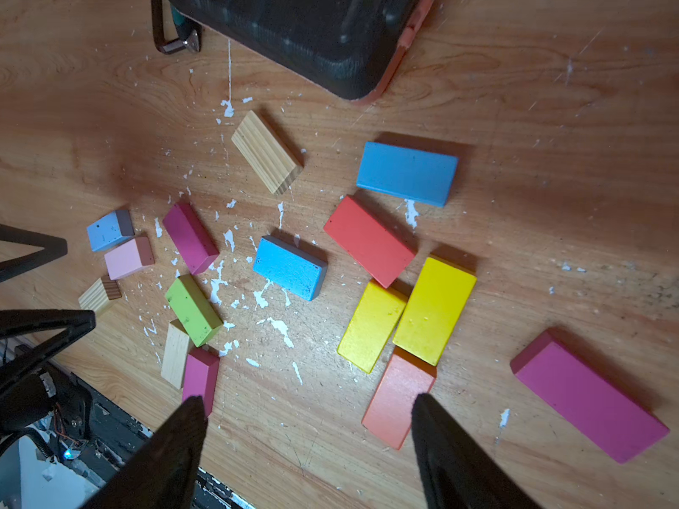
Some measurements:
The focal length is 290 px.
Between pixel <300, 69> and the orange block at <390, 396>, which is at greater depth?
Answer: The orange block at <390, 396>.
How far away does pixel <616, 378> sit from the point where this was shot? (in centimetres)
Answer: 17.9 cm.
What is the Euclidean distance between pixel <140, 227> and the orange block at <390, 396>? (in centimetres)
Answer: 29.8 cm.
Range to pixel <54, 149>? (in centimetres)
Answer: 33.6 cm.
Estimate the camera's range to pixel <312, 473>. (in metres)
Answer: 0.254 m.
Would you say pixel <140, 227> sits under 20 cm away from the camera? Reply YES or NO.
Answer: NO.
